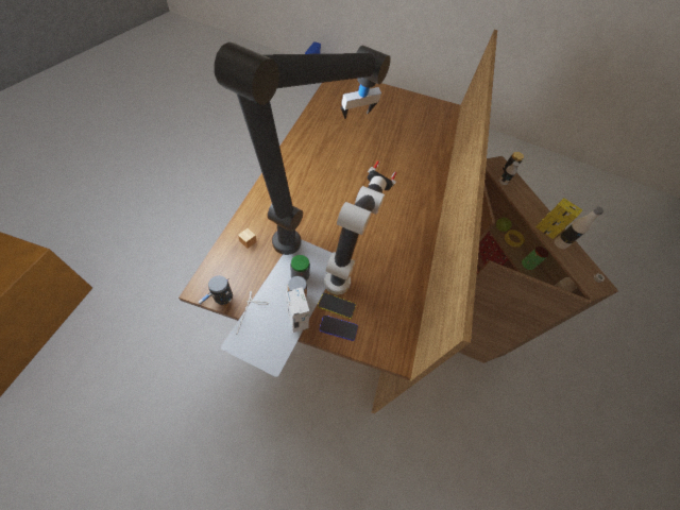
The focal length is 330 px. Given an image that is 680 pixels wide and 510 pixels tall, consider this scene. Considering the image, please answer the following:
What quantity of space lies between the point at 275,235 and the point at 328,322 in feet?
1.498

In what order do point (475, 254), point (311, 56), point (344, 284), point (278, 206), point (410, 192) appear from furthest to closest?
1. point (410, 192)
2. point (344, 284)
3. point (278, 206)
4. point (475, 254)
5. point (311, 56)

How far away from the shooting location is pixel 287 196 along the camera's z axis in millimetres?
1158

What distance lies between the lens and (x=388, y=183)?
1.341 metres

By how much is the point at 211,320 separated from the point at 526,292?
173.2 centimetres

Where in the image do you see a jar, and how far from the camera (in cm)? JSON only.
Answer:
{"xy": [220, 290], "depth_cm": 119.7}

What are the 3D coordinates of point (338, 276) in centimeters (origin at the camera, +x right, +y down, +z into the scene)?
(-0.6, 8.4, 126.8)

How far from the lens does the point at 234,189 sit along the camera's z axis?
2.642 m

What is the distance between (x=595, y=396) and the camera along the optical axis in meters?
2.035

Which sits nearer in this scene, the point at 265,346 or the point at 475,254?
the point at 475,254

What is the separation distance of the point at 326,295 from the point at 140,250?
1.604 metres

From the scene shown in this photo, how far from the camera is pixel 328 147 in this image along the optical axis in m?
1.869

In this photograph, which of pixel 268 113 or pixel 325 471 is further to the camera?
pixel 325 471

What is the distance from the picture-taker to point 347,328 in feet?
4.206

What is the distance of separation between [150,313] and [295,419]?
1.090 m

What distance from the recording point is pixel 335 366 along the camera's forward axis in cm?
196.9

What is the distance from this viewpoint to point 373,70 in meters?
1.158

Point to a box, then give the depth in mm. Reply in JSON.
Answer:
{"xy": [298, 309], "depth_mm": 1132}

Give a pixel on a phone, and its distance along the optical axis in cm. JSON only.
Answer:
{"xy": [338, 327], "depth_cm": 128.0}

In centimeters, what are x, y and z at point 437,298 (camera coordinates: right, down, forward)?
(35.7, 15.8, 120.8)
